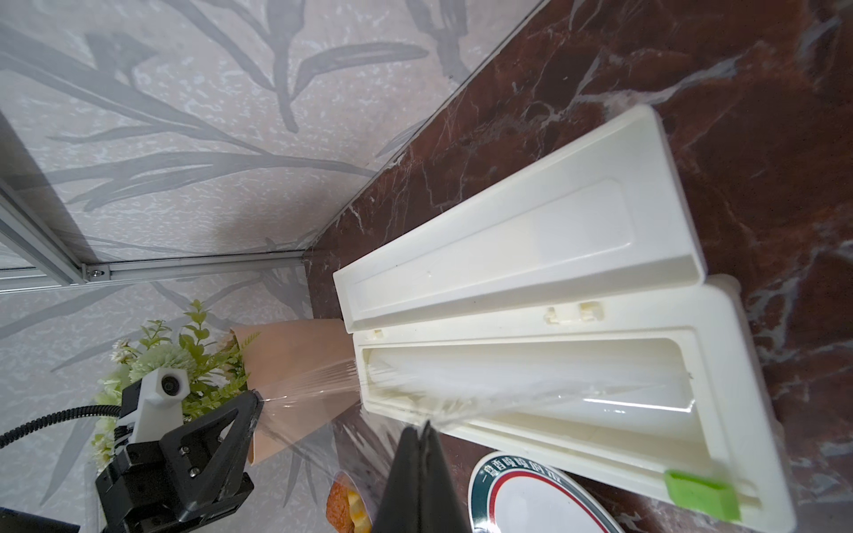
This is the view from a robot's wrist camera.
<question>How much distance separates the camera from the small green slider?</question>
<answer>12.6 centimeters</answer>
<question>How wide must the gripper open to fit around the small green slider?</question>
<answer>1.3 centimeters</answer>
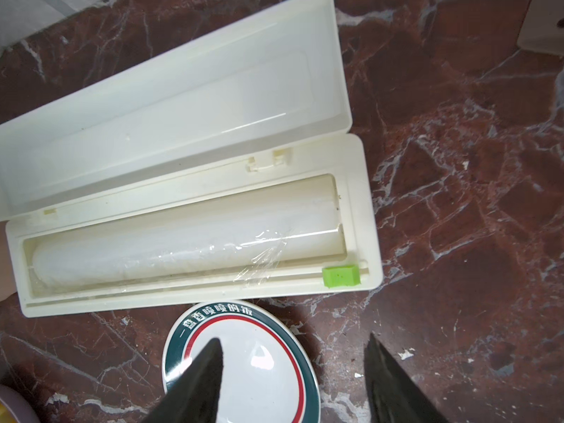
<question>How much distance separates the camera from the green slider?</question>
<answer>14.5 centimeters</answer>
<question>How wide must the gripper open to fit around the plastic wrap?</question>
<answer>5.3 centimeters</answer>
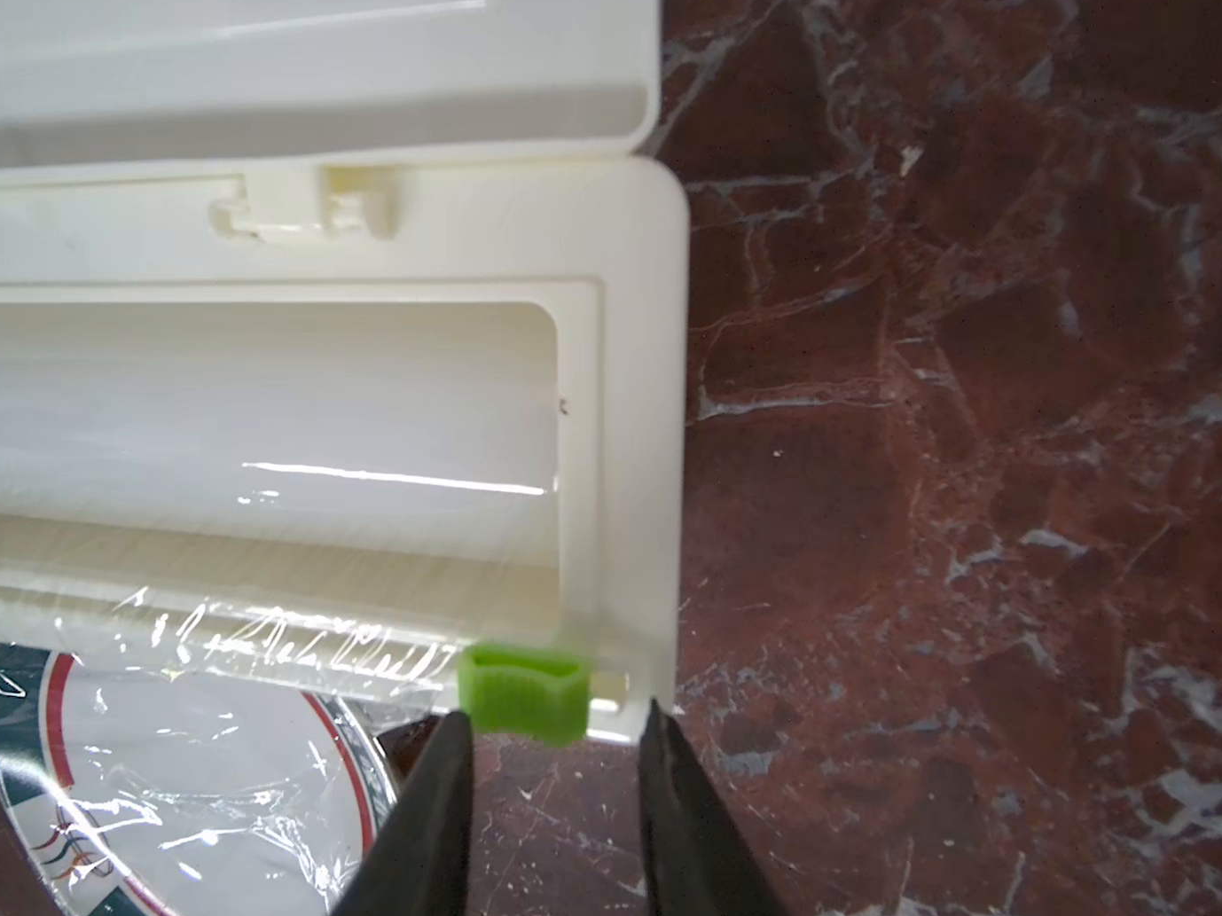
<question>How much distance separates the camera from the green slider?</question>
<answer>9.8 centimeters</answer>
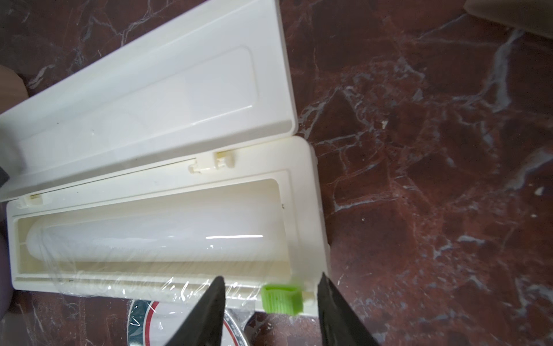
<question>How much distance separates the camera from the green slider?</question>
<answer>10.0 centimeters</answer>
